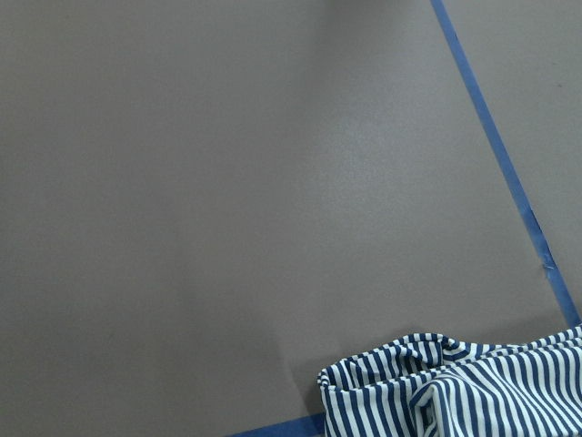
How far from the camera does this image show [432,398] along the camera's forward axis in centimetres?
20.7

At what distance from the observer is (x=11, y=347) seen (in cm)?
21.6

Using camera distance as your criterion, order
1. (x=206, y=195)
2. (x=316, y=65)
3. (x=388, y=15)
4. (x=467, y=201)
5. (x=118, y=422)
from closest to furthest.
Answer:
(x=118, y=422) < (x=206, y=195) < (x=467, y=201) < (x=316, y=65) < (x=388, y=15)

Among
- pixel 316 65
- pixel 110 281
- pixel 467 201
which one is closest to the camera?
pixel 110 281

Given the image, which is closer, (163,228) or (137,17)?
(163,228)

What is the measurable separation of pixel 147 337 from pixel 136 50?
191mm

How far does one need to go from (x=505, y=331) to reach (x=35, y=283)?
0.881 ft

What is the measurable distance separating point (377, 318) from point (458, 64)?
0.673 ft

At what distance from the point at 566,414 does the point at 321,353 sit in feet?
0.437

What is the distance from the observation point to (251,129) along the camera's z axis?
278mm

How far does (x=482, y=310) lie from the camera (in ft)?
0.835

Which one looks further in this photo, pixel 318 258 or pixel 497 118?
pixel 497 118

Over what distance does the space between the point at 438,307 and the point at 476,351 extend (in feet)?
0.103

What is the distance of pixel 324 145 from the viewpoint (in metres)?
0.281

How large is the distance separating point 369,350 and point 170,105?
19.7cm

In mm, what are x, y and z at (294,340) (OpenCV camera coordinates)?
(2, 66, 235)

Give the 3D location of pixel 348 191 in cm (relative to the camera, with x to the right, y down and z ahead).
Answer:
(3.7, -1.9, 27.1)

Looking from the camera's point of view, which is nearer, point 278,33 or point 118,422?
point 118,422

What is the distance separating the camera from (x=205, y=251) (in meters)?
0.246

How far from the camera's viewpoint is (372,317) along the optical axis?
245 mm

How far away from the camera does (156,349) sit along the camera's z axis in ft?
0.736

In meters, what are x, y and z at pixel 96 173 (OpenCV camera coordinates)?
(-0.117, -0.029, 0.254)

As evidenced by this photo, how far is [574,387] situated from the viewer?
9.19 inches
